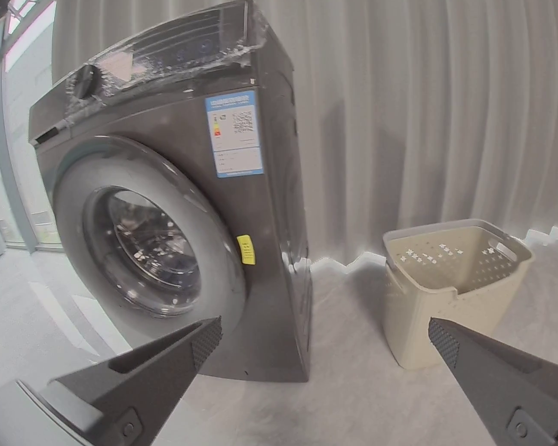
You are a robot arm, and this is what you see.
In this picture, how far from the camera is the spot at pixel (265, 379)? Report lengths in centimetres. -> 56.7 cm
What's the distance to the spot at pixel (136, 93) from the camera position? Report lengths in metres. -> 0.269 m
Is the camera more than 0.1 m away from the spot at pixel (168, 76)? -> Yes
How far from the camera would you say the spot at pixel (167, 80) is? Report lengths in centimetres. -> 25.4 cm
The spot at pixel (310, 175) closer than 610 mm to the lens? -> No
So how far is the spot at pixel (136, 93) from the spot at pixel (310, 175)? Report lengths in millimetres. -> 680 mm
